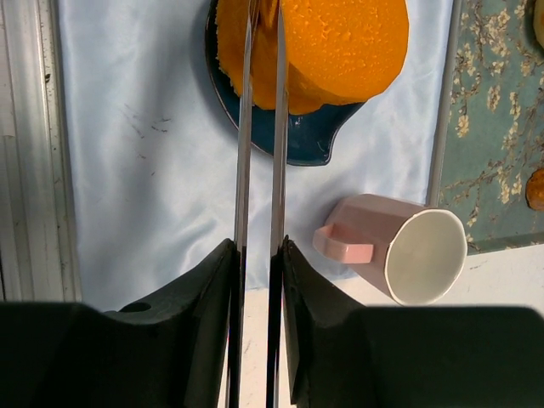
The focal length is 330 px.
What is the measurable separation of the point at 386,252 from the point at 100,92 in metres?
0.241

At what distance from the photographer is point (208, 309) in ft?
0.284

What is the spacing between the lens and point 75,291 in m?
0.272

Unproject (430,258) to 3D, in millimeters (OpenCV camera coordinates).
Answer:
(137, 43, 288)

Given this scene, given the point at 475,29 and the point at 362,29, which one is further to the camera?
the point at 475,29

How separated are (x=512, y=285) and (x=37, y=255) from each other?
1.960 ft

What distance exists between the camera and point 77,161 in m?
0.246

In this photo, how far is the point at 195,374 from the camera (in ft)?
0.240

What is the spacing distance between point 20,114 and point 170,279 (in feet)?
0.548

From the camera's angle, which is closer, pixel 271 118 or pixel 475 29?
pixel 271 118

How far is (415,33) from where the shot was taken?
335 millimetres

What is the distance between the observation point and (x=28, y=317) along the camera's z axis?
0.033 m

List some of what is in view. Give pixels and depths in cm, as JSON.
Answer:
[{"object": "plate", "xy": [306, 140], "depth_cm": 29.0}, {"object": "bread", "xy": [340, 51], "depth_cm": 18.6}]

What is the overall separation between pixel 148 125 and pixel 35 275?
5.79 inches

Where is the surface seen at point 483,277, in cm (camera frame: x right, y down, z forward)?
(29.8, 9.7, 46.5)

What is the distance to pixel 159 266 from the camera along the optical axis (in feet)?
0.938

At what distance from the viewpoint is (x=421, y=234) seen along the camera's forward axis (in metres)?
0.290

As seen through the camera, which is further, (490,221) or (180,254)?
(490,221)
